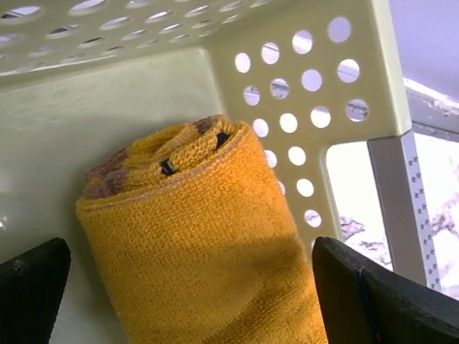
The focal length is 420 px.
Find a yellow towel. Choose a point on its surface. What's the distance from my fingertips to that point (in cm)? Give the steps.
Where the fingertips would meet: at (189, 246), depth ~ 14.9 cm
Yellow towel: at (187, 223), depth ~ 12.2 cm
Ahead = object depth - fingertip depth = 12.2 - 14.9 = -2.7 cm
Right of the fingertips ~ 0.1 cm
Down from the fingertips ~ -1.0 cm
Distance = sqrt(ahead**2 + right**2 + down**2) = sqrt((-2.7)**2 + 0.1**2 + (-1.0)**2) = 2.9 cm
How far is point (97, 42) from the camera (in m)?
0.123
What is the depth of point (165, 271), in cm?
12.7
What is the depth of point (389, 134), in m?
0.148
